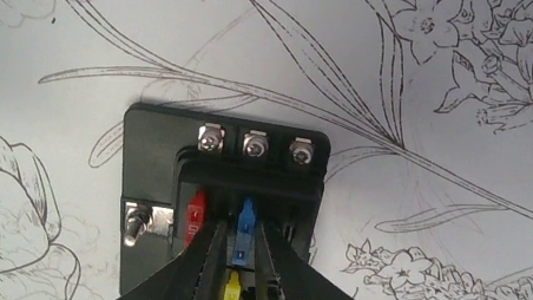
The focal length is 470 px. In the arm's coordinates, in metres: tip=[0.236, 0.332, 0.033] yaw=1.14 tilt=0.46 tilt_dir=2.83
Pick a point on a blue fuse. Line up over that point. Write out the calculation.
Blue fuse: at (247, 220)
Spot straight below the gripper: (230, 222)
Offset right in the image ≈ 0.005 m
Offset up in the image ≈ 0.001 m
Image right, in the arm's axes = (cos(yaw), sin(yaw)) = (cos(1.14), sin(1.14)) = (0.418, 0.909)
Image up, in the arm's axes = (-sin(yaw), cos(yaw)) = (-0.909, 0.418)
Move = offset right * image right + offset up * image up = 0.005 * (0.418, 0.909) + 0.001 * (-0.909, 0.418) = (0.001, 0.005) m
Goal = tip + move = (0.236, 0.332) + (0.001, 0.005) = (0.237, 0.337) m
Distance to move = sqrt(0.001^2 + 0.005^2) = 0.005 m
Lined up before moving (within 0.02 m)? 0.005 < 0.02, so yes
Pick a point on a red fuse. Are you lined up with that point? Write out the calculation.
Red fuse: at (197, 208)
Spot straight below the gripper: (230, 222)
Offset right in the image ≈ -0.011 m
Offset up in the image ≈ 0.006 m
Image right, in the arm's axes = (cos(yaw), sin(yaw)) = (cos(1.14), sin(1.14)) = (0.418, 0.909)
Image up, in the arm's axes = (-sin(yaw), cos(yaw)) = (-0.909, 0.418)
Move = offset right * image right + offset up * image up = -0.011 * (0.418, 0.909) + 0.006 * (-0.909, 0.418) = (-0.010, -0.007) m
Goal = tip + move = (0.236, 0.332) + (-0.010, -0.007) = (0.226, 0.325) m
Distance to move = sqrt((-0.010)^2 + (-0.007)^2) = 0.012 m
Lined up (within 0.02 m)? 0.012 < 0.02, so yes
